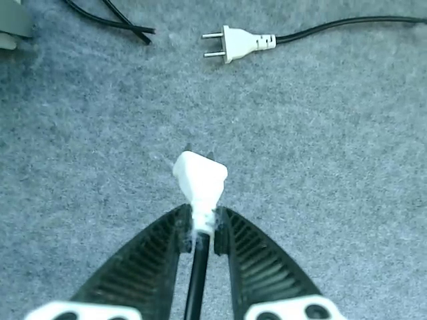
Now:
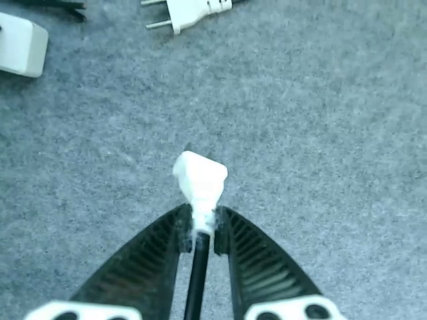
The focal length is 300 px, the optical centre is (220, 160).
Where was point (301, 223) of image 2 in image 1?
[315, 238]
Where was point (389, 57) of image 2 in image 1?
[400, 100]
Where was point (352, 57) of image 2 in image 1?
[369, 97]
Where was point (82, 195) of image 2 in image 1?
[123, 193]
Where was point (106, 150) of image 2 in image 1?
[153, 155]
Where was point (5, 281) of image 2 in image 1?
[37, 268]
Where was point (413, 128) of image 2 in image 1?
[417, 162]
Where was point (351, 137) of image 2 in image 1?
[365, 164]
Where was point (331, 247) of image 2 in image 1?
[341, 262]
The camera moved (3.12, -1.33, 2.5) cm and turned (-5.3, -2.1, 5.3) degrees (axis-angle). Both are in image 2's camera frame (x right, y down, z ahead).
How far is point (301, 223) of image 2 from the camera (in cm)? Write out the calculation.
Same point in image 1: (315, 238)
Lens distortion: small
Without the rotation = (315, 238) rotated by (5.3, 2.1, -5.3) degrees = (331, 200)
Disparity in x = 331 − 301 = 30 px
Pixels from centre = 331 − 220 = 111 px
Depth = (focal length × move right − pixels from centre × move ahead) / disparity = (300 × 3.12 − 111 × 2.5) / 30 = (936 − 277.5) / 30 = 658.5 / 30 = 21.9 cm
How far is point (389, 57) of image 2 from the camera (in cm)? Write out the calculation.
Same point in image 1: (400, 100)
Lens distortion: small
Without the rotation = (400, 100) rotated by (5.3, 2.1, -5.3) degrees = (412, 51)
Disparity in x = 412 − 389 = 23 px
Pixels from centre = 412 − 220 = 192 px
Depth = (focal length × move right − pixels from centre × move ahead) / disparity = (300 × 3.12 − 192 × 2.5) / 23 = (936 − 480) / 23 = 456 / 23 = 19.8 cm
